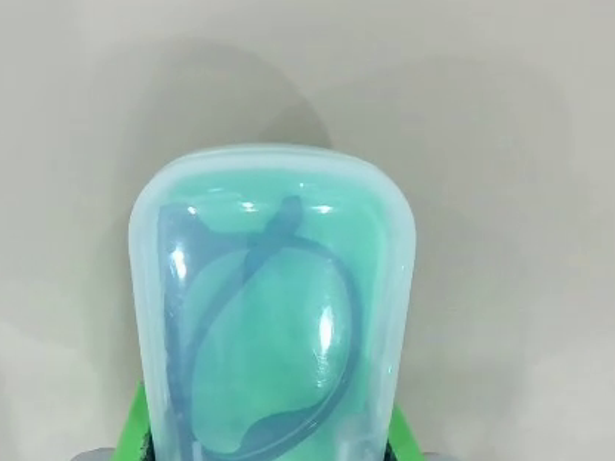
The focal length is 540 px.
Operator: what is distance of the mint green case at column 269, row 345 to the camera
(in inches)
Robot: About 4.3 in
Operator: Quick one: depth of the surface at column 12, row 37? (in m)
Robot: About 0.130 m
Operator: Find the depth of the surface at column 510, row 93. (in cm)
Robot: About 14.5 cm
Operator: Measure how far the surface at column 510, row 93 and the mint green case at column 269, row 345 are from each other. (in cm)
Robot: About 9.9 cm
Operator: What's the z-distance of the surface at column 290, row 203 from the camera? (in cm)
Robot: About 10.5 cm
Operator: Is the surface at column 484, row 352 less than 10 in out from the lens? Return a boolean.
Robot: True
